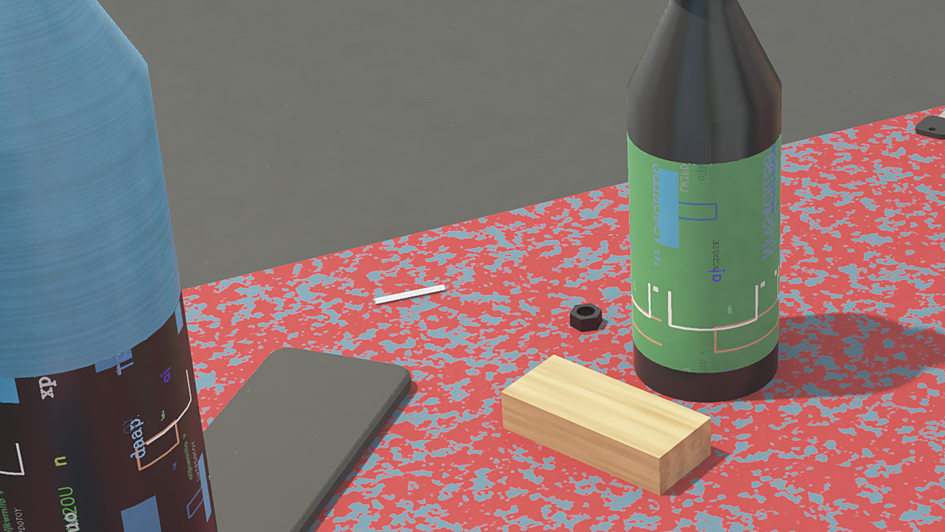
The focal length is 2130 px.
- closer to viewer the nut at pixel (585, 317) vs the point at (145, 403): The point at (145, 403)
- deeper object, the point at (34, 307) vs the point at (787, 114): The point at (787, 114)
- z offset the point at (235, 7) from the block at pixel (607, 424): 203.6 cm
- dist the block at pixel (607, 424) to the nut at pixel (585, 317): 10.2 cm
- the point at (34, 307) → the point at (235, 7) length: 228.4 cm
